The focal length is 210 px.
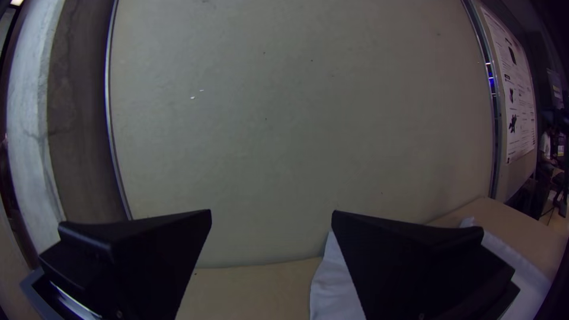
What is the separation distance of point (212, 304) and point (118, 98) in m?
0.590

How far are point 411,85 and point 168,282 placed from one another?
2.186ft

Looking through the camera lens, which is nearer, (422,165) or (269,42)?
(269,42)

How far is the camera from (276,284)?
0.424 m

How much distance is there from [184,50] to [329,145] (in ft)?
1.459

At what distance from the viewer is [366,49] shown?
0.451 metres

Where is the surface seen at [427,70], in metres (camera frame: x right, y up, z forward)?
(0.496, 0.292, 0.461)

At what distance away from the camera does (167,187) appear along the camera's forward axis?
0.493m

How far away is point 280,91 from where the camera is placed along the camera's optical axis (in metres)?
0.466

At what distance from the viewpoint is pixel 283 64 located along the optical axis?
0.455 meters

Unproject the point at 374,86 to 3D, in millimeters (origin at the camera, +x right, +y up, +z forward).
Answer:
(272, 203, 470)

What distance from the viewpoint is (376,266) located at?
0.063m

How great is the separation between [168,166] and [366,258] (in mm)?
516

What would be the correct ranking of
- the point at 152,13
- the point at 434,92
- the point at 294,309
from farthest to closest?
the point at 434,92, the point at 152,13, the point at 294,309

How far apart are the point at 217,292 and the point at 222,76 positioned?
522 mm

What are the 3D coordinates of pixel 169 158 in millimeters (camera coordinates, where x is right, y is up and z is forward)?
(-261, 10, 480)

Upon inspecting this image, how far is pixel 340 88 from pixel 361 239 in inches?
18.50

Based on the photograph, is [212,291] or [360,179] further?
[360,179]

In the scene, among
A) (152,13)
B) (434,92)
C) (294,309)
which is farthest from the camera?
(434,92)

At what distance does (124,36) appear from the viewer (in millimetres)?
404

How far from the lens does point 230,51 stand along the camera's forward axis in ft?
1.450

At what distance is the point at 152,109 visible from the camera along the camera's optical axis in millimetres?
455

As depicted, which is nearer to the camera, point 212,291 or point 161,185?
point 212,291
